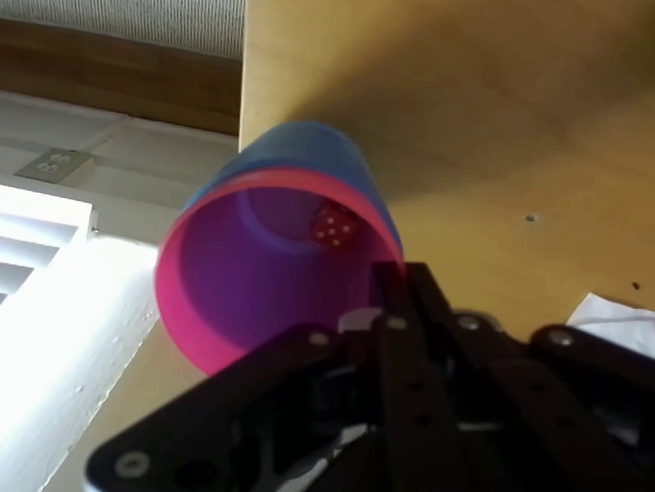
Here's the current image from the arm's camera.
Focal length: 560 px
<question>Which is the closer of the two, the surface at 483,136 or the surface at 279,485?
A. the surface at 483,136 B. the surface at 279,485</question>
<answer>B</answer>
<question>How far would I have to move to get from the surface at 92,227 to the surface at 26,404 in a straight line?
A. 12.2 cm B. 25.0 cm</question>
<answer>B</answer>
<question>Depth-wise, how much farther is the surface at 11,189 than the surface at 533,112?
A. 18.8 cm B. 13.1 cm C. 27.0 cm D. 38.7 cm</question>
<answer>D</answer>
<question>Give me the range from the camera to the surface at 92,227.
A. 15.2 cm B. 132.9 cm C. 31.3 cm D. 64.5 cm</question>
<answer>D</answer>
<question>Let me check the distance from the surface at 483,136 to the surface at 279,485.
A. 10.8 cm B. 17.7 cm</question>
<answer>B</answer>
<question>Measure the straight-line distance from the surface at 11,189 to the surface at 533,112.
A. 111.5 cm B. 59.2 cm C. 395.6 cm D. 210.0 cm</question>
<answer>B</answer>
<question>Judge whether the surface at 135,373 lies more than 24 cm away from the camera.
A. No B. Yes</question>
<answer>B</answer>
